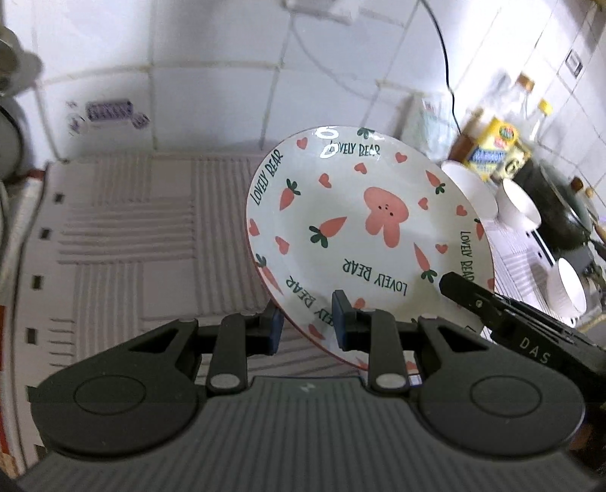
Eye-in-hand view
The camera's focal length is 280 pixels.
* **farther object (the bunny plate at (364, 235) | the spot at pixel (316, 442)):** The bunny plate at (364, 235).
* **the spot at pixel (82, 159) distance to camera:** 0.267 m.
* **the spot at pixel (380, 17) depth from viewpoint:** 0.237 m.
